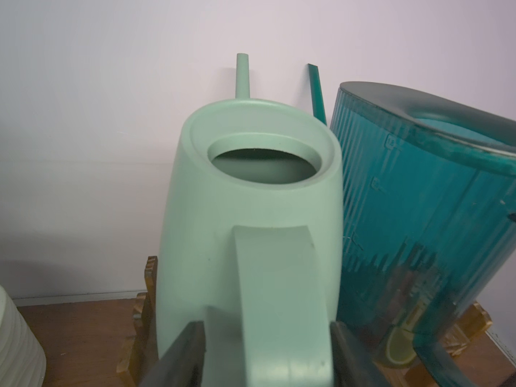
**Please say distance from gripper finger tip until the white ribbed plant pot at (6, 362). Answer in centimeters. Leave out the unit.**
41.3

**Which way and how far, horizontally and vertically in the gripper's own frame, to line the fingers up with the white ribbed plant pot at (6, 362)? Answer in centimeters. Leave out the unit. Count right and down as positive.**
(-32.2, 23.1)

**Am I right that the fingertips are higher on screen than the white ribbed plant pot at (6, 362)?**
yes

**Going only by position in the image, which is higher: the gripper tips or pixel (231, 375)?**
the gripper tips

